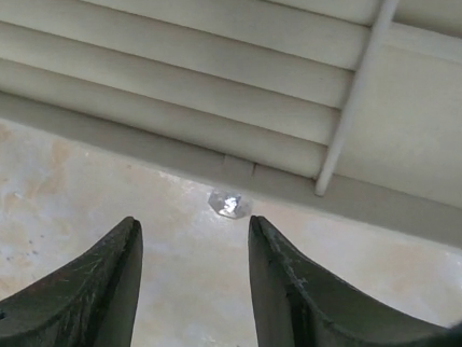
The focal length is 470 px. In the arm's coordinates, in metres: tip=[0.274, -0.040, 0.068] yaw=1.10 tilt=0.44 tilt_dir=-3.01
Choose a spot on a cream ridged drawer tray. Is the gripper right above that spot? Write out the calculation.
Cream ridged drawer tray: at (436, 51)
Going straight down, the gripper lands at: (216, 178)
Offset right in the picture ≈ 0.070 m
Offset up in the picture ≈ 0.048 m
Picture right, in the arm's axes = (cos(yaw), sin(yaw)) = (cos(1.10), sin(1.10)) = (0.454, 0.891)
Picture up, in the arm's axes = (-sin(yaw), cos(yaw)) = (-0.891, 0.454)
Move = offset right × picture right + offset up × picture up = 0.070 × (0.454, 0.891) + 0.048 × (-0.891, 0.454) = (-0.011, 0.084) m
New position = tip + move = (0.274, -0.040) + (-0.011, 0.084) = (0.263, 0.044) m
Length of the move = √((-0.011)² + 0.084²) = 0.085 m
Lined up (within 0.02 m)? 0.085 ≥ 0.02, so no
